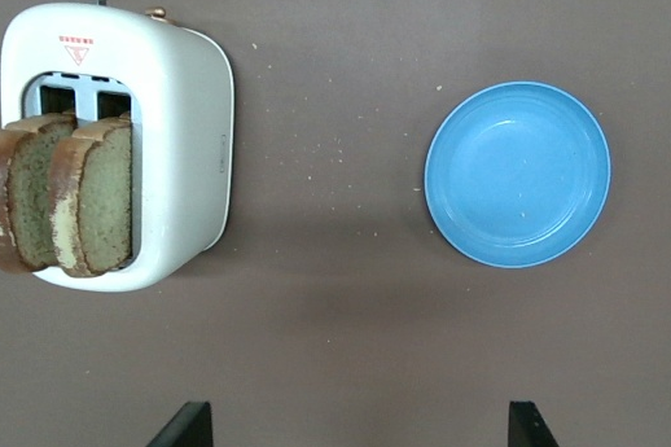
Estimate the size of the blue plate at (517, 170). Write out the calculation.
True size ≈ 19.8 cm
Opposite edges: (517, 82), (517, 267)
Size in pixels = 267 − 82 = 185 px
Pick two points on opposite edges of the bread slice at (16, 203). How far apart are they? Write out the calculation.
True size ≈ 10.5 cm
Opposite edges: (6, 270), (29, 118)
Size in pixels = √((29 − 6)² + (270 − 118)²) = 154 px
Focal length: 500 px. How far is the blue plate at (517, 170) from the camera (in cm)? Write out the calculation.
Depth = focal length × true size / size in pixels = 500 × 19.8 / 185 = 53.5 cm
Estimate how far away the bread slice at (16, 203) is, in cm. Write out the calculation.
Depth = focal length × true size / size in pixels = 500 × 10.5 / 154 = 34.1 cm
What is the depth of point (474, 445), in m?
0.63
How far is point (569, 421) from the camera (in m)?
0.62
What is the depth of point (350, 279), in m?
0.57
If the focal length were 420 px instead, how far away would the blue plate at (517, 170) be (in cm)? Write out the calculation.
Depth = focal length × true size / size in pixels = 420 × 19.8 / 185 = 45.0 cm
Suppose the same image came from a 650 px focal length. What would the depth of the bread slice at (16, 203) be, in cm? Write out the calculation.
Depth = focal length × true size / size in pixels = 650 × 10.5 / 154 = 44.3 cm
